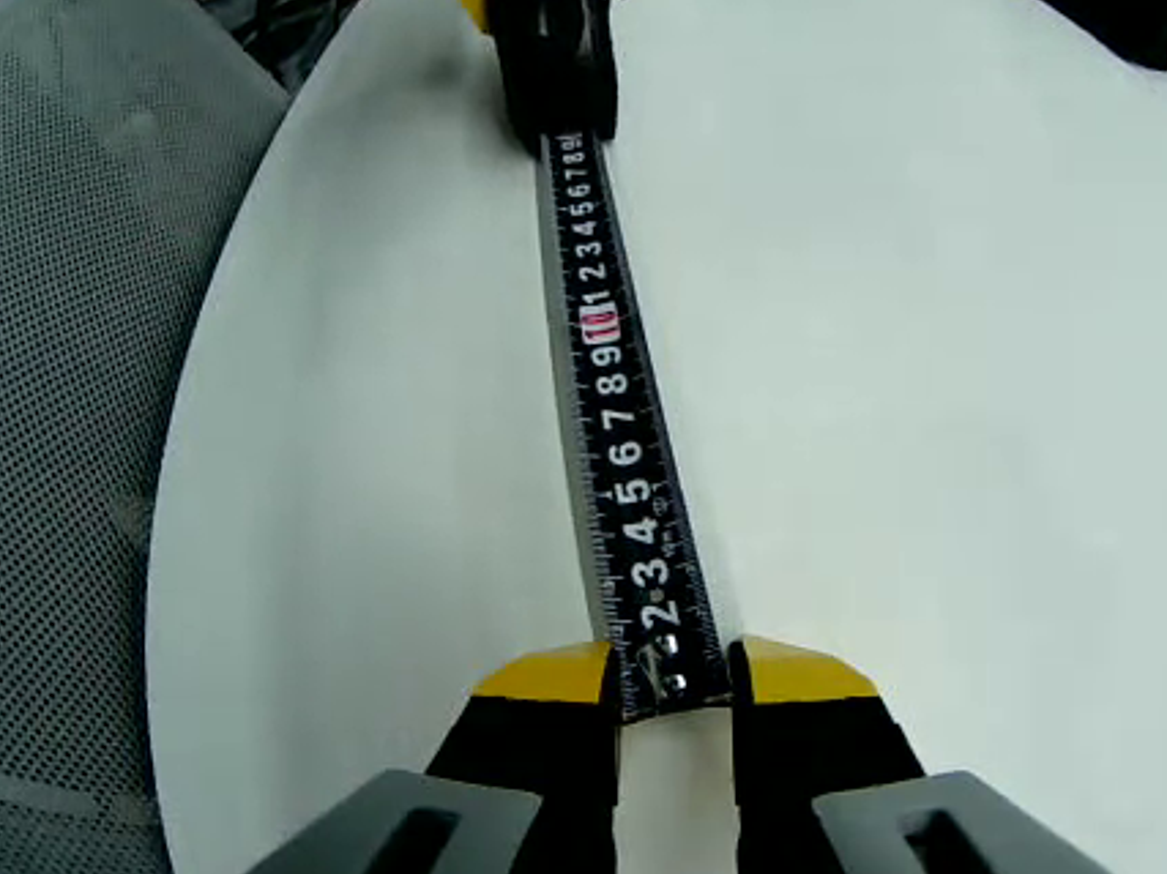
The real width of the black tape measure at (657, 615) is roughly 0.023 m.
